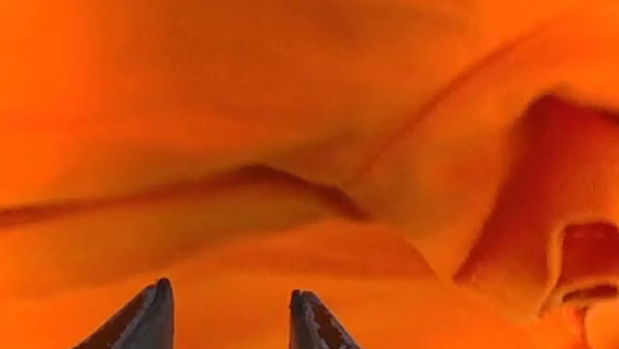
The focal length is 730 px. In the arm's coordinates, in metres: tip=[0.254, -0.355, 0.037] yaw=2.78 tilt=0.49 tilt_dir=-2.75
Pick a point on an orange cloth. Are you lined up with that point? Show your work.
Orange cloth: pixel (473, 54)
Where the gripper would land: (201, 252)
Error right in the picture ≈ 0.055 m
Error up in the picture ≈ 0.045 m
Picture right, in the arm's axes = (cos(yaw), sin(yaw)) = (cos(2.78), sin(2.78)) = (-0.935, 0.354)
Picture up, in the arm's axes = (-sin(yaw), cos(yaw)) = (-0.354, -0.935)
Move = error right * picture right + error up * picture up = 0.055 * (-0.935, 0.354) + 0.045 * (-0.354, -0.935) = (-0.067, -0.023) m
Target = tip + move = (0.254, -0.355) + (-0.067, -0.023) = (0.187, -0.378) m
Distance to move = sqrt((-0.067)^2 + (-0.023)^2) = 0.071 m
Lined up (within 0.02 m)? 0.071 >= 0.02, so no
